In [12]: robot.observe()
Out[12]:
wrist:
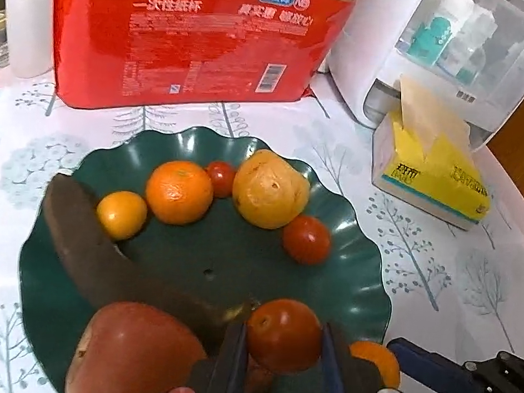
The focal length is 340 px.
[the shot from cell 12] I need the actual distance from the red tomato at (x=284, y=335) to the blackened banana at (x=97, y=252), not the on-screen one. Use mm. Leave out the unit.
118

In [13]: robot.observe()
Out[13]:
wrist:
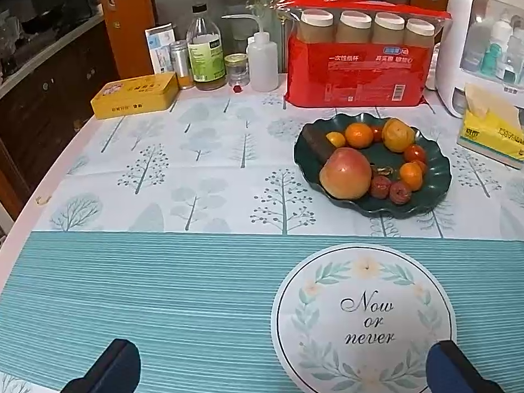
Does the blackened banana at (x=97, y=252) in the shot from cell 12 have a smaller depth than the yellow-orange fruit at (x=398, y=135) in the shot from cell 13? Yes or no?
yes

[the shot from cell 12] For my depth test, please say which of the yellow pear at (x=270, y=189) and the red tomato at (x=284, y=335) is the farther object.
yellow pear

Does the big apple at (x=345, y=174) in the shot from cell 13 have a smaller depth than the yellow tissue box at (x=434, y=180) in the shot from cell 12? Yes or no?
no

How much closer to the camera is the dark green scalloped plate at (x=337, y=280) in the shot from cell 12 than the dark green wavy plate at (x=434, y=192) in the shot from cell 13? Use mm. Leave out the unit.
200

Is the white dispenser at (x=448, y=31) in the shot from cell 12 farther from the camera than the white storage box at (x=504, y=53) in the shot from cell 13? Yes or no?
no

